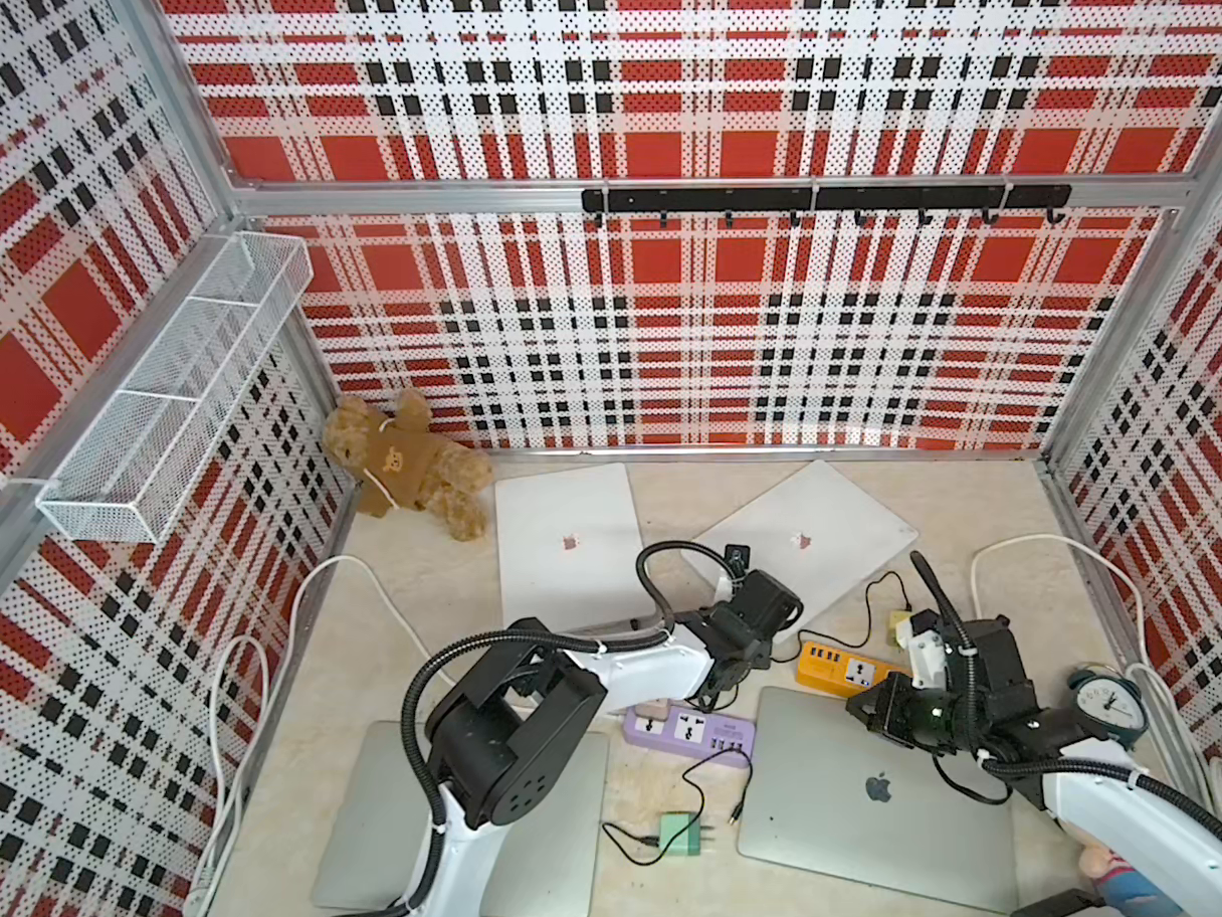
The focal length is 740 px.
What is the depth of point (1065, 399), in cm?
118.9
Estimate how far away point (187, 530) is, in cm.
85.5
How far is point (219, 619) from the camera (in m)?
0.912
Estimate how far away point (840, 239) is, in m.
0.988
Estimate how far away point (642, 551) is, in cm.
83.3
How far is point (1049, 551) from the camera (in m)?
1.110
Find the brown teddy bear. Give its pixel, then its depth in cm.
(397, 457), 111.7 cm
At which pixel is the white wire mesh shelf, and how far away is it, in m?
(147, 444), 0.722 m
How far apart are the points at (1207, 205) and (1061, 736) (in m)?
0.721
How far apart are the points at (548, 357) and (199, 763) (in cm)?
70.8
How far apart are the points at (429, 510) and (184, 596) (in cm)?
35.7
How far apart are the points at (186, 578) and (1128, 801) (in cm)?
96.2
